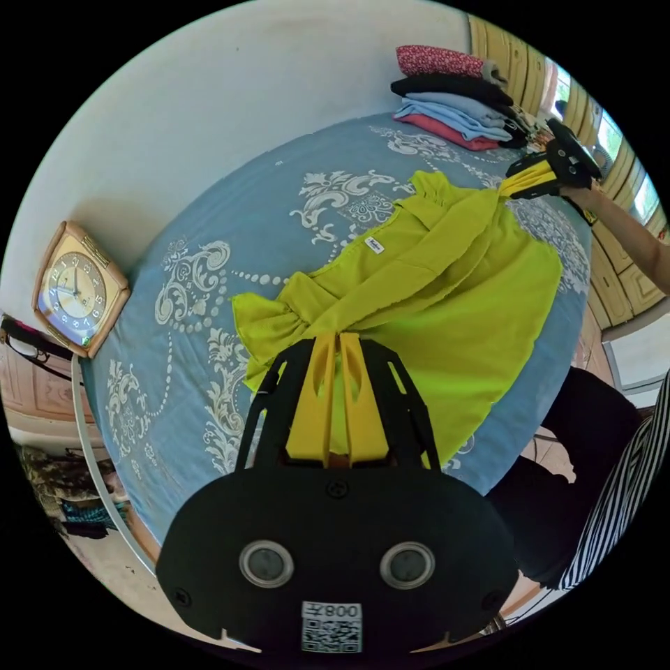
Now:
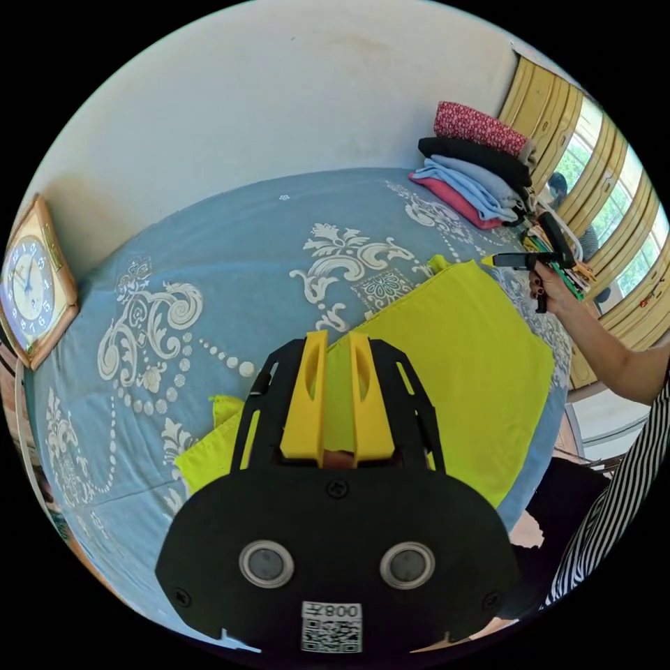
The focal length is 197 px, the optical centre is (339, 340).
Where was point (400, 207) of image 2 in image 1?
[383, 144]
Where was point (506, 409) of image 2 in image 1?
[497, 292]
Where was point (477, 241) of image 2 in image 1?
[465, 159]
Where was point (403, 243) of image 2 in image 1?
[384, 172]
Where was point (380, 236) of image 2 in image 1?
[362, 170]
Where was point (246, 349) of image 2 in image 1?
[264, 266]
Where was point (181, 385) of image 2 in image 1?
[220, 303]
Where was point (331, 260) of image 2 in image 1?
[320, 196]
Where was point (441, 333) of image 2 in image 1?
[417, 229]
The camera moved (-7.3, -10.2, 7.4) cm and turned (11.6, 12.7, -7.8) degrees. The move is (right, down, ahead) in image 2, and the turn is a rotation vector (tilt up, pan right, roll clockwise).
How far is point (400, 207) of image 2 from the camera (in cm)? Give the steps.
Match in image 1: (383, 144)
Lens distortion: too large to triangulate
Estimated depth ≈ 45.6 cm
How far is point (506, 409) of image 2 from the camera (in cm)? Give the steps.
Match in image 1: (497, 292)
Lens distortion: too large to triangulate
Estimated depth ≈ 24.2 cm
